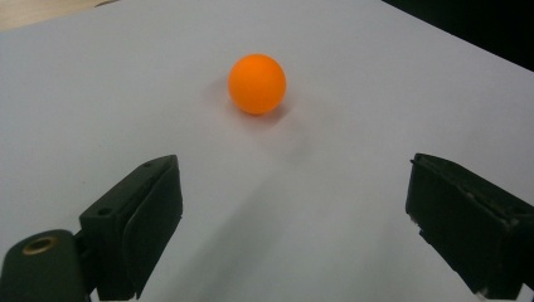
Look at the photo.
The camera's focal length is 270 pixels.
Prompt: How wide does the hand have to open to take the orange ball?
Response: 3.9 centimeters

Prompt: What depth does the camera see the orange ball at?
Response: 17.2 centimeters

